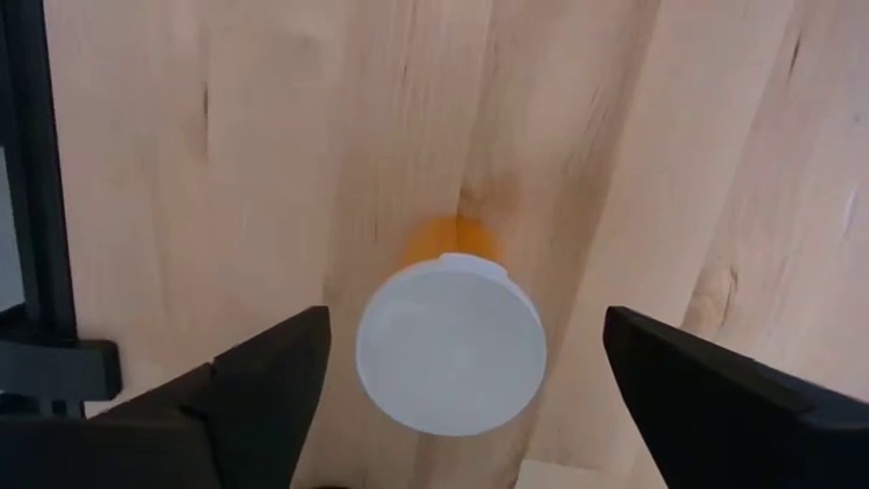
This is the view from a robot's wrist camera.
The orange bottle less wide than 2 centimeters? Return JSON.
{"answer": false}
Estimate how far from the lens the orange bottle is. In centimeters, please. A rough figure will do. Return JSON.
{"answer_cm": 10}
